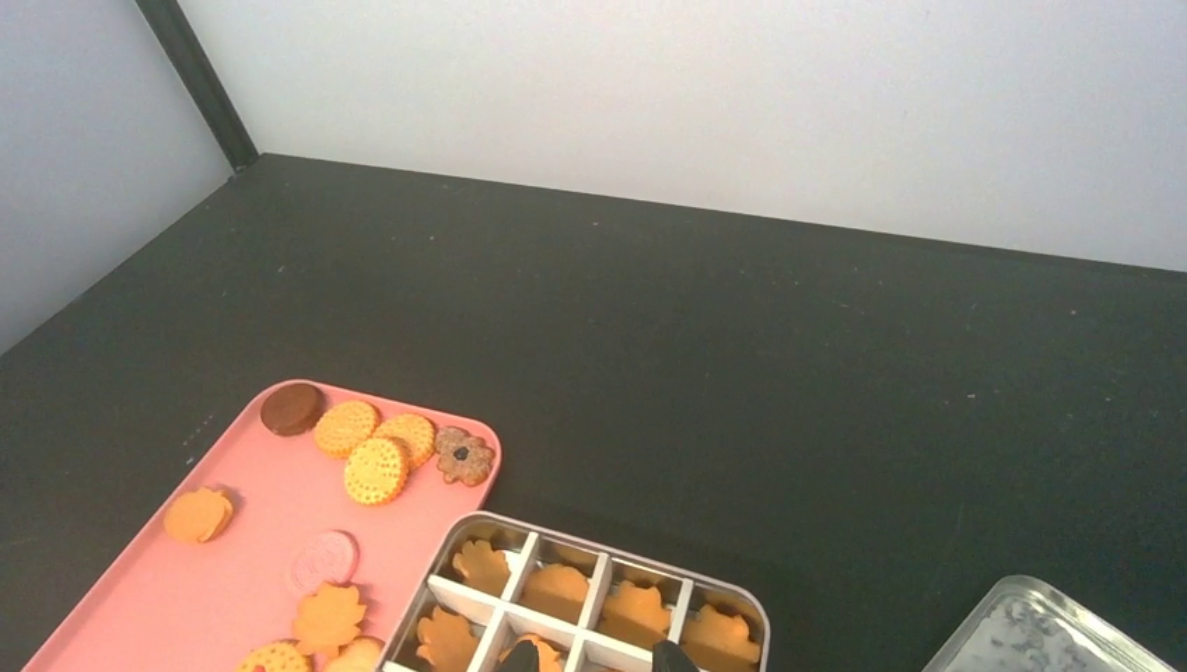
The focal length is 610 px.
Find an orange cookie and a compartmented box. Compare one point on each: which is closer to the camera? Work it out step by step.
Orange cookie: pixel (343, 427), depth ≈ 45.4 cm
Compartmented box: pixel (521, 580), depth ≈ 33.2 cm
Compare the depths: 33.2 < 45.4
Answer: compartmented box
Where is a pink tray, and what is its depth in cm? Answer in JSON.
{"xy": [186, 602], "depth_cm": 38.3}
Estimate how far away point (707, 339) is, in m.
0.501
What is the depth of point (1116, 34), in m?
0.422
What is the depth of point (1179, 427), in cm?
40.6
